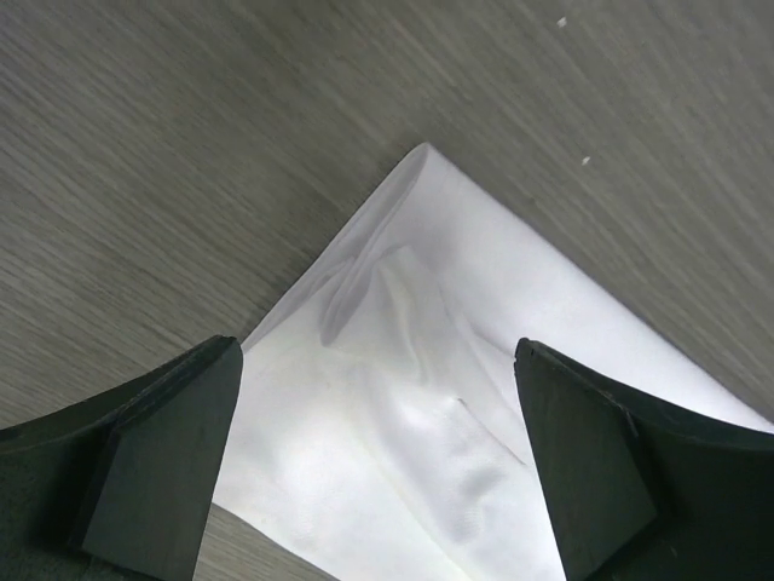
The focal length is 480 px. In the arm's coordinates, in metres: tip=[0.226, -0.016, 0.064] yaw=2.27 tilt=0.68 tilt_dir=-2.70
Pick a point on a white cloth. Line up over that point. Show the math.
White cloth: at (377, 456)
Where the gripper would land: (353, 308)
Offset right in the picture ~ 0.010 m
Offset up in the picture ~ -0.071 m
Picture right, in the arm's axes = (cos(yaw), sin(yaw)) = (cos(2.27), sin(2.27)) = (-0.644, 0.765)
Picture up, in the arm's axes = (-sin(yaw), cos(yaw)) = (-0.765, -0.644)
Move = offset right * picture right + offset up * picture up = 0.010 * (-0.644, 0.765) + (-0.071) * (-0.765, -0.644) = (0.048, 0.053) m
Goal = tip + move = (0.226, -0.016) + (0.048, 0.053) = (0.274, 0.037) m
Length of the move = sqrt(0.048**2 + 0.053**2) = 0.072 m
Lined up to begin with (within 0.02 m)? 0.072 >= 0.02, so no
